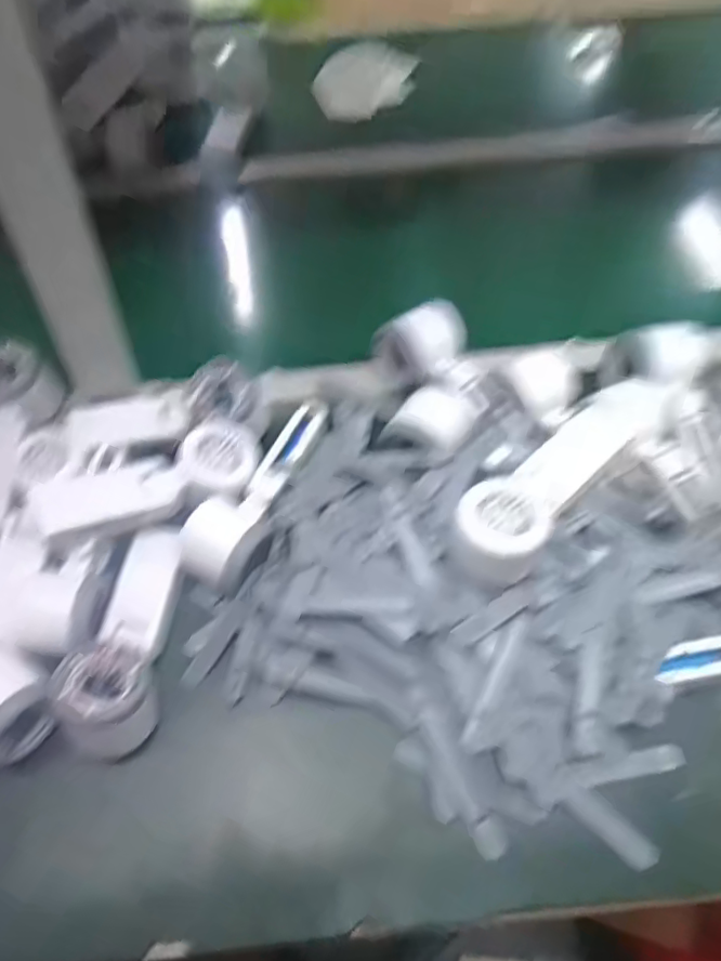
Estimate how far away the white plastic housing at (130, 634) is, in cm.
43.3
